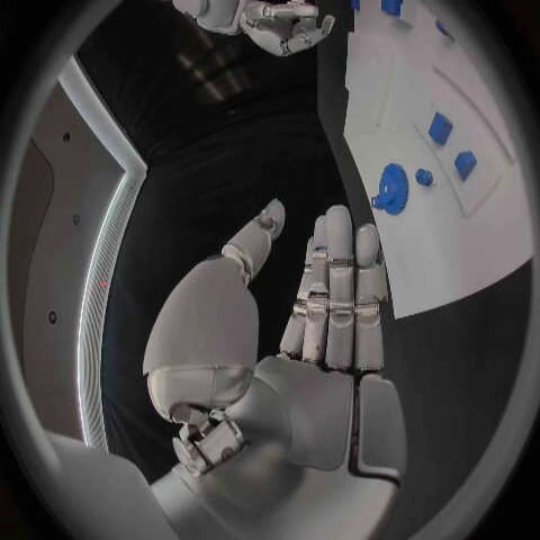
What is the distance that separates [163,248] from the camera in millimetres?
943

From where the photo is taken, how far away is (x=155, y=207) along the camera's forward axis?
1.084 meters

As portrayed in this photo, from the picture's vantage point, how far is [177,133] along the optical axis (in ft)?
3.617

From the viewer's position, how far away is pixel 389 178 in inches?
6.45

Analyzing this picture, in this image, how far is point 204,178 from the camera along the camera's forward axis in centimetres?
102.3

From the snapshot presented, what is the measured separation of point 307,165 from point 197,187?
0.817 meters

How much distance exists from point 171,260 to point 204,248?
0.280m

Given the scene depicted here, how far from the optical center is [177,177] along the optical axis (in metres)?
1.113

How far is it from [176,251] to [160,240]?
0.226m

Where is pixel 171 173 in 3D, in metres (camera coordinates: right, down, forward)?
(-0.971, -0.735, 1.150)

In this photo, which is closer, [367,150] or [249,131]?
[367,150]

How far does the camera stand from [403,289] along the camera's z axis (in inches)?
7.11

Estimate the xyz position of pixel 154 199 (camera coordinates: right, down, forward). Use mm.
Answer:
(-1120, -531, 1119)

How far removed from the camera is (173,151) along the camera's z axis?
123.5 cm

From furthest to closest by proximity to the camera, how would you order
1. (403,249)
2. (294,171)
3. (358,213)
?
1. (294,171)
2. (358,213)
3. (403,249)

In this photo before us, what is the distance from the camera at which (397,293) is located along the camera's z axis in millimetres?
196

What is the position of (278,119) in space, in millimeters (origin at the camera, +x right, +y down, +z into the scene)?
(42, -937, 964)

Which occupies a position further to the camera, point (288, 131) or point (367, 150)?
point (288, 131)

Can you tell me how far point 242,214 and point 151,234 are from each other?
0.842m

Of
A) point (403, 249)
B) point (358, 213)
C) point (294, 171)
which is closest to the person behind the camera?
point (403, 249)

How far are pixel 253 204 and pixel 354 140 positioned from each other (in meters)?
0.663

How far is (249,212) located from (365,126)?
0.717m

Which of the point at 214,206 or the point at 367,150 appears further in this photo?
the point at 214,206
